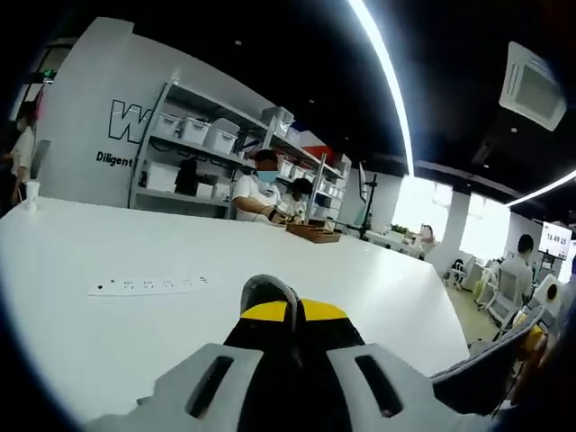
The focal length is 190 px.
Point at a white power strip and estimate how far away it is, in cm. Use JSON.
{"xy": [178, 283], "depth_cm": 31.3}
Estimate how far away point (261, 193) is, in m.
1.62
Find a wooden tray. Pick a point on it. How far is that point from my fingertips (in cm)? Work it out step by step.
Where the fingertips would meet: pixel (287, 289), depth ≈ 12.4 cm
Wooden tray: pixel (317, 234), depth ≈ 121.4 cm
Ahead = object depth − fingertip depth = 121.4 − 12.4 = 109.0 cm
Right of the fingertips ≈ 16.9 cm
Down from the fingertips ≈ 6.8 cm
Straight-line distance = √(ahead² + right² + down²) = √(109.0² + 16.9² + 6.8²) = 110.5 cm
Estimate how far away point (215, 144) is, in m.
1.90
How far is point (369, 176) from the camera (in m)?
5.86
